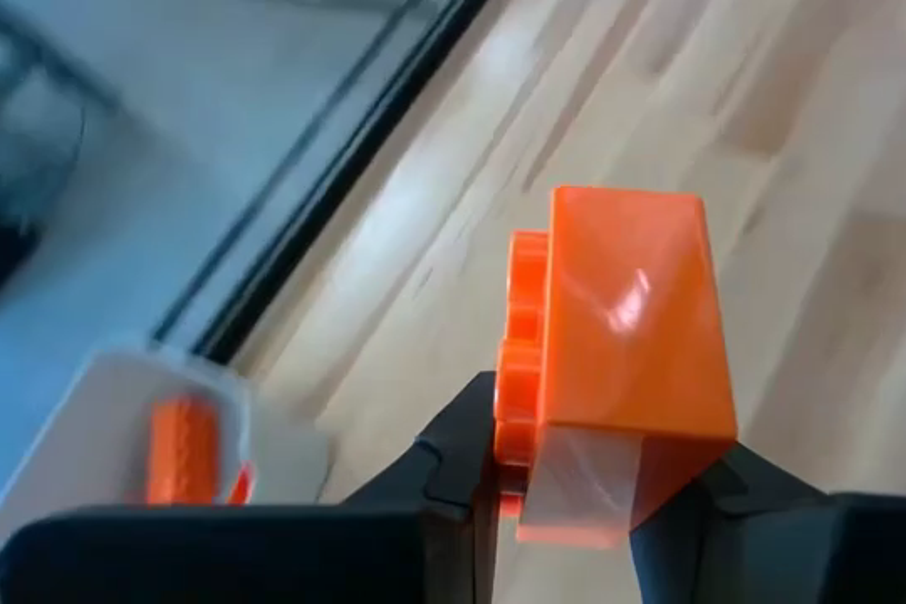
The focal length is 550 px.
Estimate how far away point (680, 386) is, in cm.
6.2
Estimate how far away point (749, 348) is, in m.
0.278
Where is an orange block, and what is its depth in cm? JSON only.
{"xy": [616, 425], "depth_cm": 6.1}
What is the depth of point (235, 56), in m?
2.257
